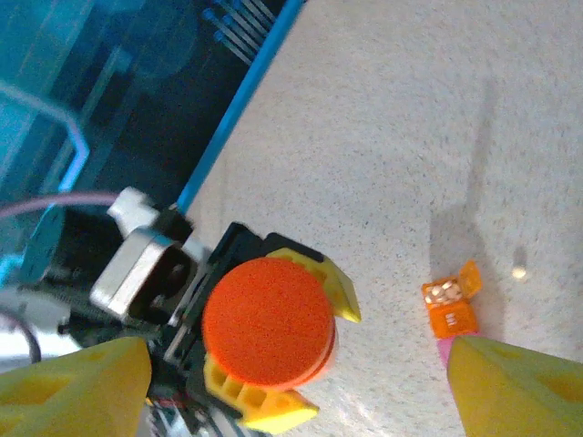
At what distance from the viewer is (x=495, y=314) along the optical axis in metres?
0.343

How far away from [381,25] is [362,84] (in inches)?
4.20

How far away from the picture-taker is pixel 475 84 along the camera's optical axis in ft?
1.421

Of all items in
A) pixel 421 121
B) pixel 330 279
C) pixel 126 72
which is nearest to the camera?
pixel 330 279

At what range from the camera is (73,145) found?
25.33 inches

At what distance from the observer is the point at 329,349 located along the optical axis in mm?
137

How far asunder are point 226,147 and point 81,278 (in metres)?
0.537

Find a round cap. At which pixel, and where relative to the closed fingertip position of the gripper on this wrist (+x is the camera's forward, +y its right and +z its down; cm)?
(269, 319), offset (4.5, -1.1, 0.3)

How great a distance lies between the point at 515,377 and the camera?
0.222 feet

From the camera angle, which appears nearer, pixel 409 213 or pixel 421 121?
pixel 409 213

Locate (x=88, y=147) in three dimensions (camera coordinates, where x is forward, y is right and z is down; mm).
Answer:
(660, -381, -140)

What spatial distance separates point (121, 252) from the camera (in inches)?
6.68

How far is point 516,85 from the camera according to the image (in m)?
0.402

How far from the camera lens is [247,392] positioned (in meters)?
0.184

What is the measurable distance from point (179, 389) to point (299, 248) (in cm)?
44.5

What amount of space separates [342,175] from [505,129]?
0.209m

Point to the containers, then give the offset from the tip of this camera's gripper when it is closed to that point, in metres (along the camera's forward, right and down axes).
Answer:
(451,307), offset (0.257, 0.155, 0.050)

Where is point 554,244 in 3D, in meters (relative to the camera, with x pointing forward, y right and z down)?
(0.331, 0.246, 0.021)

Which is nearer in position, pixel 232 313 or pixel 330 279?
pixel 232 313
